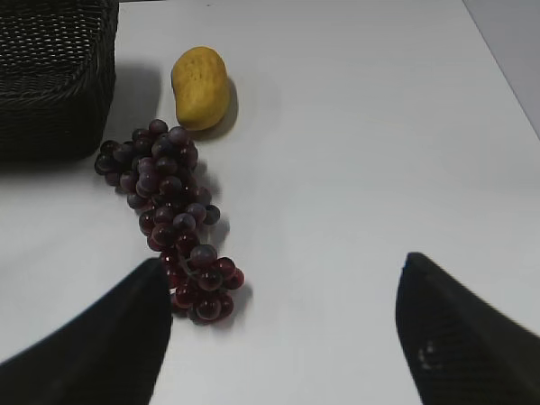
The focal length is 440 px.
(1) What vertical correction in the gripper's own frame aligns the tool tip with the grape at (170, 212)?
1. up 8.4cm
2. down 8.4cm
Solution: 2
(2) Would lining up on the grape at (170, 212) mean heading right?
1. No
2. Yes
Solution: 1
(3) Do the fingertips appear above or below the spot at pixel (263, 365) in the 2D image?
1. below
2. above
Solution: 2
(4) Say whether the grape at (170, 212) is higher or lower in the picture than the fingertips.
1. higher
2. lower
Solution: 1
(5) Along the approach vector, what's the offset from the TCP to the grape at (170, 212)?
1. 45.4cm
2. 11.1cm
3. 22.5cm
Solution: 3
